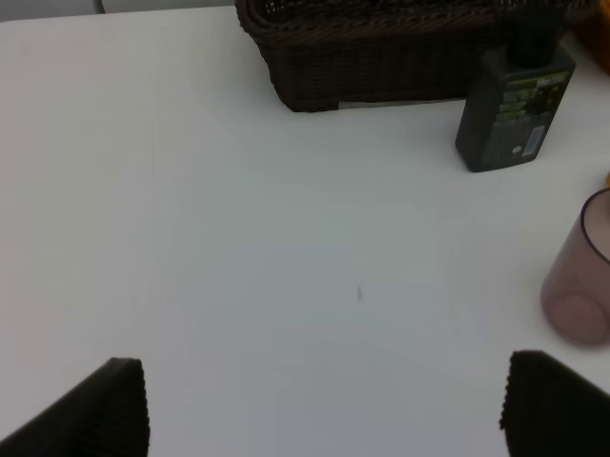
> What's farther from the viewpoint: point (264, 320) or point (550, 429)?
point (264, 320)
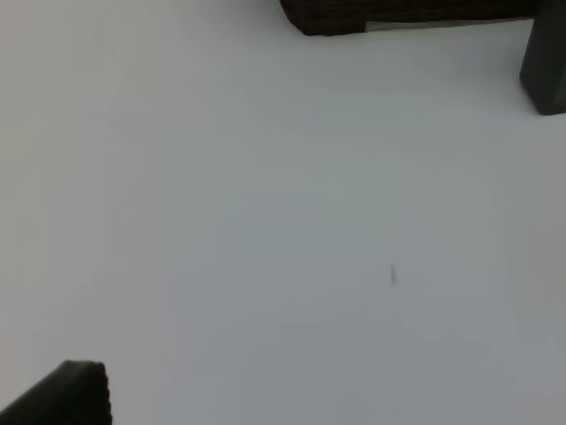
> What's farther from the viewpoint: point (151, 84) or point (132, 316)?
point (151, 84)
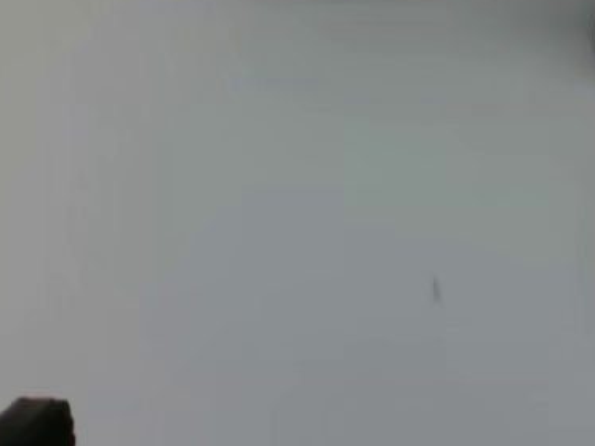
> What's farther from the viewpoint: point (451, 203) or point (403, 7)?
point (403, 7)
